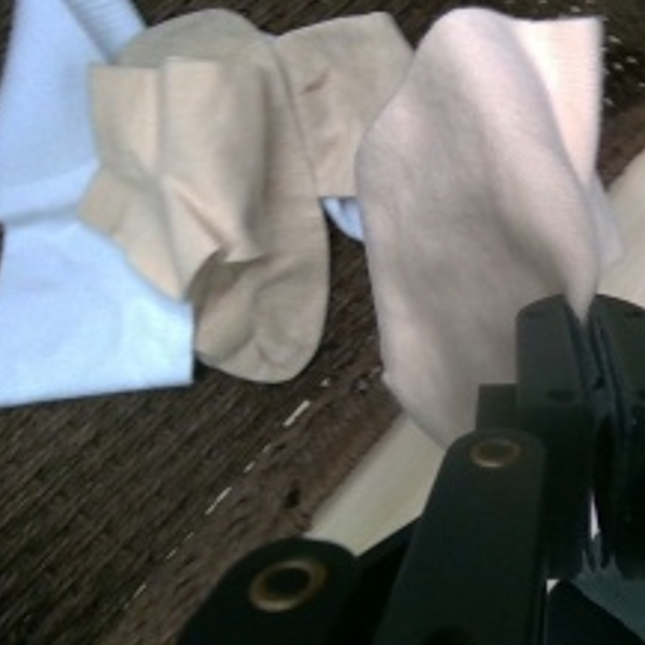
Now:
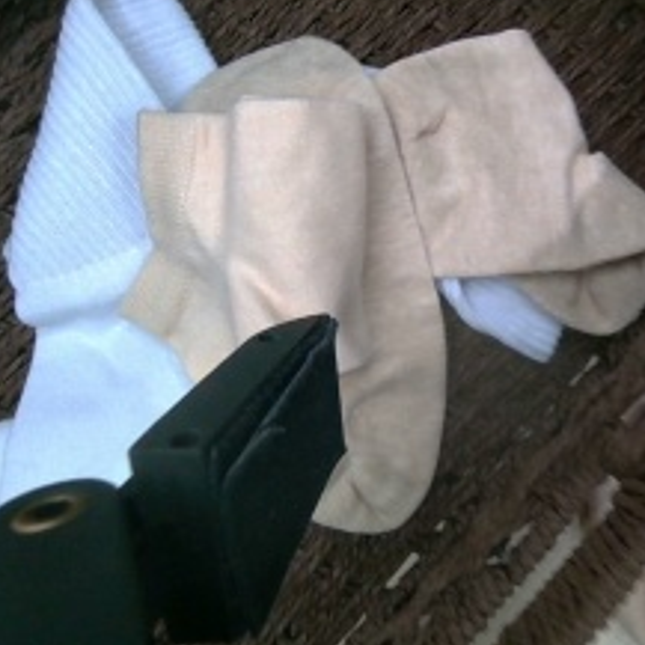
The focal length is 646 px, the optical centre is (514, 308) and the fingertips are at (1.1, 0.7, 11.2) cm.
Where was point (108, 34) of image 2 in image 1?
out of view
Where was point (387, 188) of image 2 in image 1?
[282, 129]
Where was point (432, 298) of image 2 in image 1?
[317, 212]
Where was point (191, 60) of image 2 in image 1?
[123, 20]
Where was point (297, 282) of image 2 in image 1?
[214, 195]
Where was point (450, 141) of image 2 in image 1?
[331, 94]
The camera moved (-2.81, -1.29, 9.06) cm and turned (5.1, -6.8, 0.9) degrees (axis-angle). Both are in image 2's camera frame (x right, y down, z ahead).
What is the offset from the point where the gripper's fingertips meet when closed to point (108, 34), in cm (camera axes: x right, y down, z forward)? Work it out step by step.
In image 1: out of view, so can't triangulate
Depth ≈ 19.6 cm
Right of the camera ≈ -12.5 cm
Down from the camera ≈ -8.4 cm
From the fingertips = (right, down, depth) − fingertips = (-12.5, -8.4, 19.6) − (1.1, 0.7, 11.2) = (-13.6, -9.1, 8.4) cm
Is that point where the fingertips would close? no
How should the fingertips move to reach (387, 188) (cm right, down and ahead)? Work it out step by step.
In image 1: (282, 129)
Lens distortion: small, but the parallax is too slight for a reliable depth
Depth ≈ 21.5 cm
Right of the camera = (x − centre x) × depth / focal length = (387 − 514) × 21.5 / 646 = -4.2 cm
Down from the camera = (y − centre y) × depth / focal length = (188 − 308) × 21.5 / 646 = -4.0 cm
From the fingertips = (right, down, depth) − fingertips = (-4.2, -4.0, 21.5) − (1.1, 0.7, 11.2) = (-5.3, -4.7, 10.3) cm
Is that point where the fingertips would close? no
